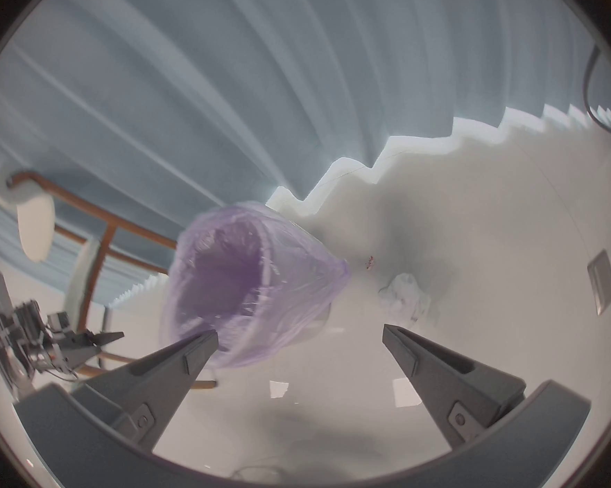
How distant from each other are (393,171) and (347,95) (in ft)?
0.74

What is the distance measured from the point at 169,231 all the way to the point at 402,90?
29.82 inches

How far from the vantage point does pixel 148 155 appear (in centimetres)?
30.0

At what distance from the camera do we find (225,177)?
0.44m

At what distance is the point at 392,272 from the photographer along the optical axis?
0.34 m

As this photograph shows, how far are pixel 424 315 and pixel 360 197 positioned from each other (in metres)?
0.32

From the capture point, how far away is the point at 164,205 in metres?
0.45

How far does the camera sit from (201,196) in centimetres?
47.8

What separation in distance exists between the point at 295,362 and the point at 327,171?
0.51 metres

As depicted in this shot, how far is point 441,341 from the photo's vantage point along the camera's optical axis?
0.23 metres

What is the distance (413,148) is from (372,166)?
137mm

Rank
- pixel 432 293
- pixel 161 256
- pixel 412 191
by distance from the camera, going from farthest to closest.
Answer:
pixel 161 256 → pixel 412 191 → pixel 432 293

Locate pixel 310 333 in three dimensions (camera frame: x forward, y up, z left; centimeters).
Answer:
(35.8, -19.0, -1.1)

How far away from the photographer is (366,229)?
414 mm

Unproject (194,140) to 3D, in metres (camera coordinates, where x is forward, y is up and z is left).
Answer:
(0.347, 0.247, 0.262)

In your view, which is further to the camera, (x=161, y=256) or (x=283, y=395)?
(x=161, y=256)

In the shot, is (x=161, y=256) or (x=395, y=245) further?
(x=161, y=256)

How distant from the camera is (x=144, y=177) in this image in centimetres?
37.1

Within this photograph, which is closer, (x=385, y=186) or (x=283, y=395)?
(x=283, y=395)

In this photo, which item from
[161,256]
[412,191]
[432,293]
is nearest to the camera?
[432,293]

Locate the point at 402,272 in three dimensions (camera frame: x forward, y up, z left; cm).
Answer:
(33.0, -5.7, -19.4)

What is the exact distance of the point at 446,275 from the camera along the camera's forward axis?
278 mm

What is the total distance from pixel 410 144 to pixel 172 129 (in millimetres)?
597
